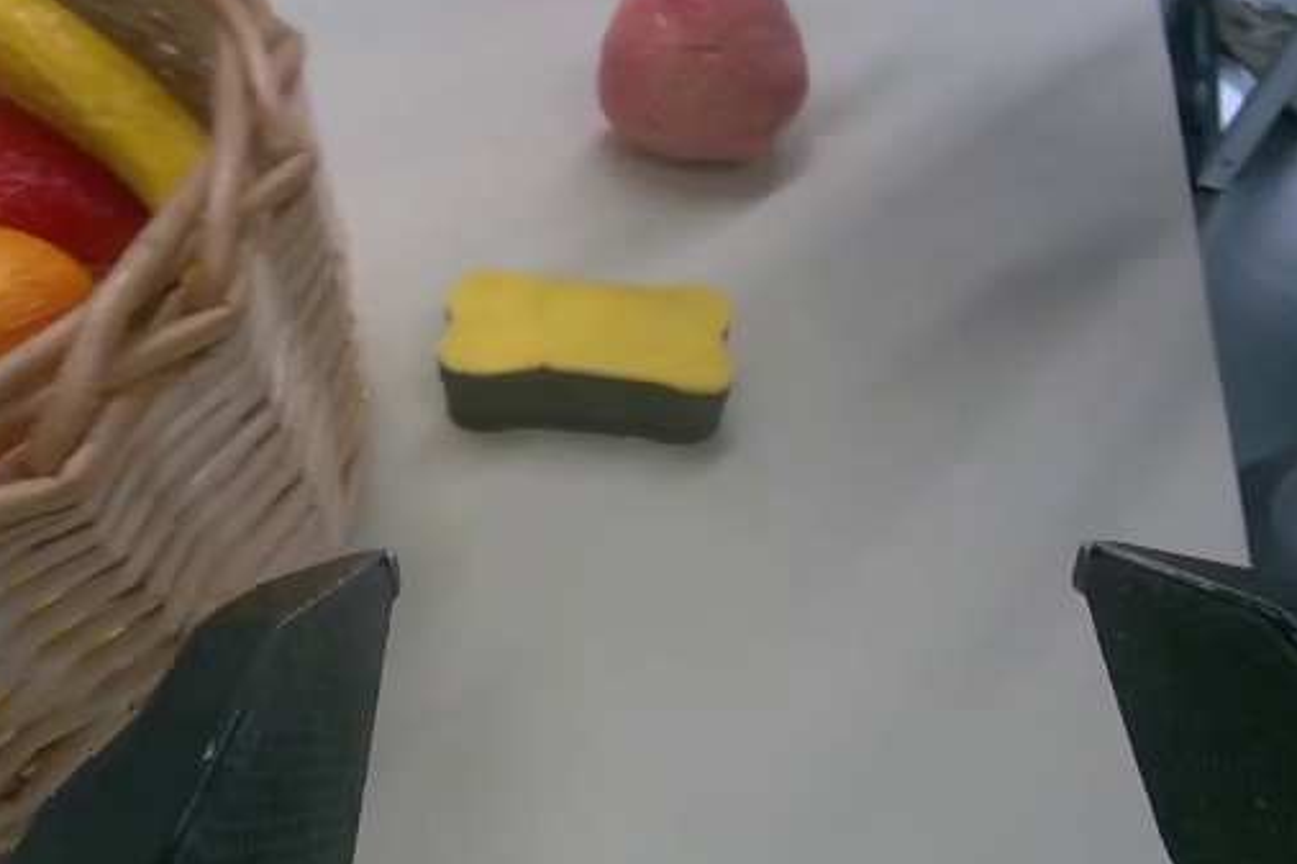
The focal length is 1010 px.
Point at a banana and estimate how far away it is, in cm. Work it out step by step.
Pixel: (32, 49)
Endpoints: (5, 97), (67, 9)
Span in pixels = √((67 − 5)² + (97 − 9)²) = 108 px
Physical span ≈ 2.3 cm
Depth = focal length × physical span ÷ span in pixels = 1010 × 2.3 ÷ 108 = 21.5 cm
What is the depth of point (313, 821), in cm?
7.6
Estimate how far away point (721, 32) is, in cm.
27.9
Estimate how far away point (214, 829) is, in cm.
6.1
